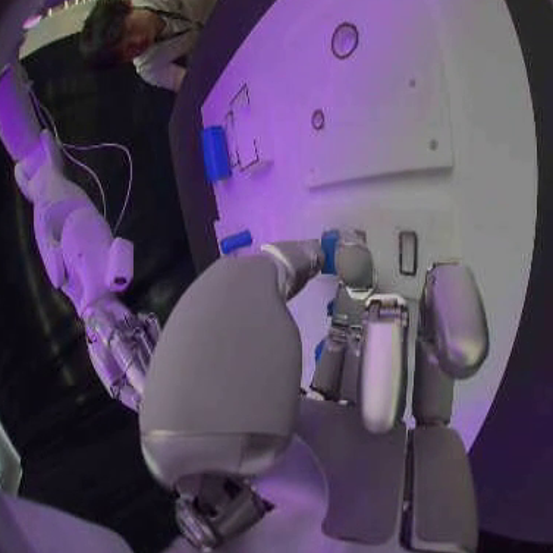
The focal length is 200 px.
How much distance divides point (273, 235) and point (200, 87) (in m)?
0.28

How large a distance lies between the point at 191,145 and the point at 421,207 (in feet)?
1.36

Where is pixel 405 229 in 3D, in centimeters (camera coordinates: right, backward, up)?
(8.0, -10.6, 2.5)

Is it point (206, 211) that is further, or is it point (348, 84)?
point (206, 211)

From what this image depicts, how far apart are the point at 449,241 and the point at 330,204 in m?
0.09

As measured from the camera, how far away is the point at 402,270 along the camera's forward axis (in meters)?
0.11

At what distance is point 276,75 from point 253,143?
0.189 ft

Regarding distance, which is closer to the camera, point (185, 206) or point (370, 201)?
point (370, 201)

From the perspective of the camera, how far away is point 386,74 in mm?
85

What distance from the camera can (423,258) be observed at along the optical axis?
102mm

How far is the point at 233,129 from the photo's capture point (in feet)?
0.70

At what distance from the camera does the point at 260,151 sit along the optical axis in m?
0.18

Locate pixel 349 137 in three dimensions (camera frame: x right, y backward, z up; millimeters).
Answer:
(48, -117, 77)

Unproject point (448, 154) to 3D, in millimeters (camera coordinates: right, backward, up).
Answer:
(91, -74, 55)

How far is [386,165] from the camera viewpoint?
0.10 m

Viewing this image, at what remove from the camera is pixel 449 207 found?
0.279ft

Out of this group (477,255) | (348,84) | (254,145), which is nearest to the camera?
(477,255)

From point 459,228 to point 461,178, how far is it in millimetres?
24

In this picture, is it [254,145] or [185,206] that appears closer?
[254,145]

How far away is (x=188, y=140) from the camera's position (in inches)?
14.44

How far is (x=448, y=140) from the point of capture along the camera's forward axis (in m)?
0.07

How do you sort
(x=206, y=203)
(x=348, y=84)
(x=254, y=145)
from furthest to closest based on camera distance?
(x=206, y=203) > (x=254, y=145) > (x=348, y=84)

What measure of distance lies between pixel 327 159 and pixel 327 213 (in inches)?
1.37
